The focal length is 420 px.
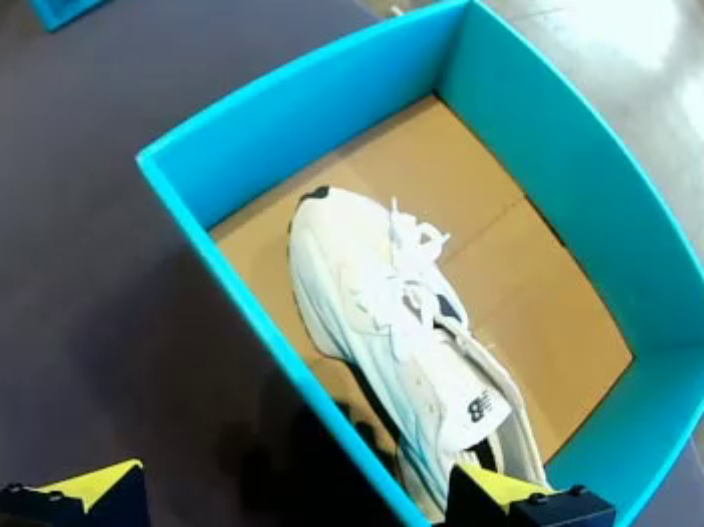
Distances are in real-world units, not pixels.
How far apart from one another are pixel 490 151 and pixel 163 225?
1.071 ft

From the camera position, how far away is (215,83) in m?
0.40

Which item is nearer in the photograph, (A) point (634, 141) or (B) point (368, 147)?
(B) point (368, 147)

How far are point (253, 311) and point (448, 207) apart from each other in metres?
0.25

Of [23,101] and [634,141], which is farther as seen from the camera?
[634,141]

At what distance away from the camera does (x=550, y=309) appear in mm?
375

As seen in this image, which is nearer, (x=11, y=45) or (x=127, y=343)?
(x=127, y=343)

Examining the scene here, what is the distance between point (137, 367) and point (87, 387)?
0.172 ft

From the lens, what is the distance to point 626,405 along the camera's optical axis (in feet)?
1.04

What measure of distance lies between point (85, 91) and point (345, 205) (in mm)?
342

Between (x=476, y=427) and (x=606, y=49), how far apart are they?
96.13 inches

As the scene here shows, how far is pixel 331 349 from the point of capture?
0.29 metres

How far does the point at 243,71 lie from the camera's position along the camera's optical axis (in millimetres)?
412

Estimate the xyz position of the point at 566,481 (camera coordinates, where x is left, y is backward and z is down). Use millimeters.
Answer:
(-186, -285, 172)

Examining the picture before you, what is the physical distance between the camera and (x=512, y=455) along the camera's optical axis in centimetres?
25.8

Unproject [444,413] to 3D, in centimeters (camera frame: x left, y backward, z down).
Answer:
(-5.3, -22.2, 8.2)

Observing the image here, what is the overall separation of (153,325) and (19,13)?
0.58m

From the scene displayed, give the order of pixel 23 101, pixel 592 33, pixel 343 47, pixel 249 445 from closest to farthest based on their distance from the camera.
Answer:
pixel 343 47
pixel 249 445
pixel 23 101
pixel 592 33

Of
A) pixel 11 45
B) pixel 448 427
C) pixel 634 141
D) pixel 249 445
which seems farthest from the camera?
pixel 634 141

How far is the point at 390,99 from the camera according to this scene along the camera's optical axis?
37.6cm

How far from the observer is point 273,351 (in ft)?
0.65

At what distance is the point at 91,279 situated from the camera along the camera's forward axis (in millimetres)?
325

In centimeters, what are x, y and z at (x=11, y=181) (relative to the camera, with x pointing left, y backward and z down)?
(35.9, -34.0, -10.4)
